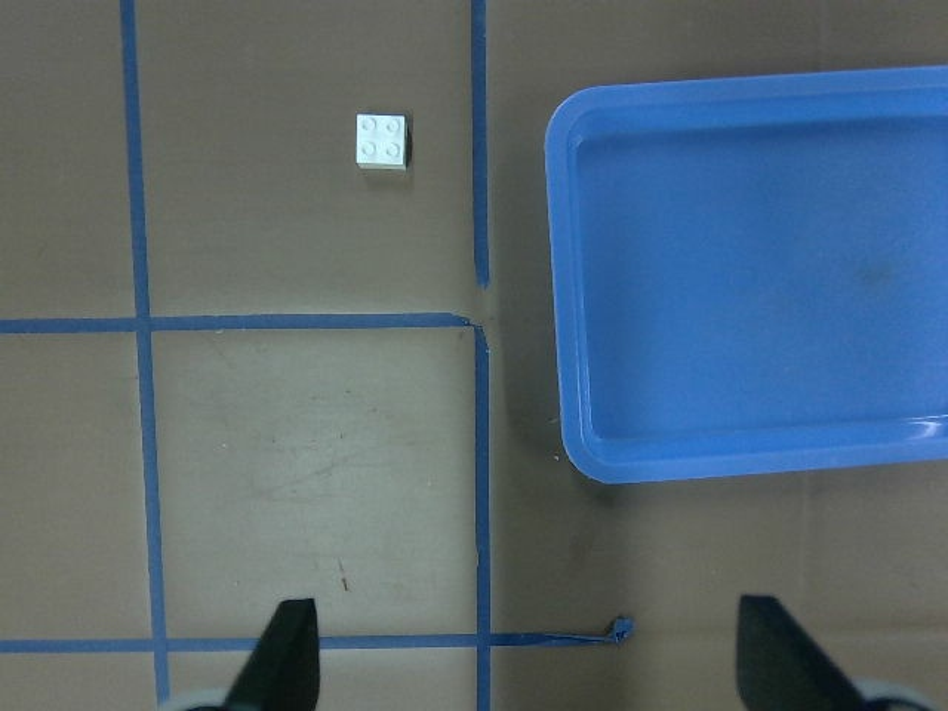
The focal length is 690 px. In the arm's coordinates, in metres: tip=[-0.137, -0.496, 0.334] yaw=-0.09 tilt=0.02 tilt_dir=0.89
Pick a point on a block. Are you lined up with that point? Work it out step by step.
Block: pixel (382, 144)
Going straight down, the gripper lands at: (489, 396)
Error right in the image ≈ -0.073 m
Error up in the image ≈ 0.178 m
Image right, in the arm's axes = (cos(yaw), sin(yaw)) = (cos(-0.09), sin(-0.09)) = (0.996, -0.090)
Image up, in the arm's axes = (-sin(yaw), cos(yaw)) = (0.090, 0.996)
Move = error right · image right + error up · image up = -0.073 · (0.996, -0.090) + 0.178 · (0.090, 0.996) = (-0.057, 0.184) m
Target = tip + move = (-0.137, -0.496) + (-0.057, 0.184) = (-0.194, -0.312) m
Distance to move = √((-0.057)² + 0.184²) = 0.193 m
Lined up (within 0.02 m)? 0.193 ≥ 0.02, so no
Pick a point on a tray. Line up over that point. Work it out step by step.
Tray: pixel (563, 296)
Going straight down, the gripper lands at: (489, 396)
Error right in the image ≈ 0.049 m
Error up in the image ≈ 0.072 m
Image right, in the arm's axes = (cos(yaw), sin(yaw)) = (cos(-0.09), sin(-0.09)) = (0.996, -0.090)
Image up, in the arm's axes = (-sin(yaw), cos(yaw)) = (0.090, 0.996)
Move = error right · image right + error up · image up = 0.049 · (0.996, -0.090) + 0.072 · (0.090, 0.996) = (0.055, 0.067) m
Target = tip + move = (-0.137, -0.496) + (0.055, 0.067) = (-0.082, -0.429) m
Distance to move = √(0.055² + 0.067²) = 0.087 m
Lined up already (within 0.02 m)? 0.087 ≥ 0.02, so no
